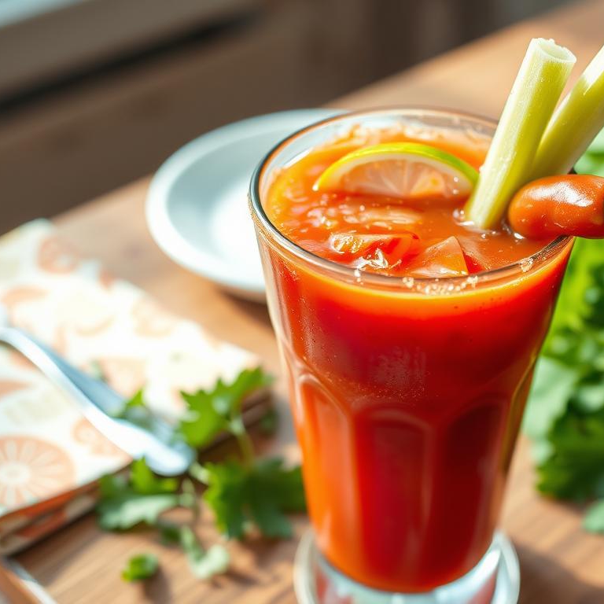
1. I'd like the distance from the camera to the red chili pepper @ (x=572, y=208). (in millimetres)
374 mm
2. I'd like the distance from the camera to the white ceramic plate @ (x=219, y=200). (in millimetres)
637 mm
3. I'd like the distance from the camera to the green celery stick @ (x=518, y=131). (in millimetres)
389 mm
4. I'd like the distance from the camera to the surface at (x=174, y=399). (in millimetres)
525 mm
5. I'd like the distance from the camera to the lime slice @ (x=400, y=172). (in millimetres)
416 mm
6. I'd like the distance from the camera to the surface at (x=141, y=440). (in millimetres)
502 mm
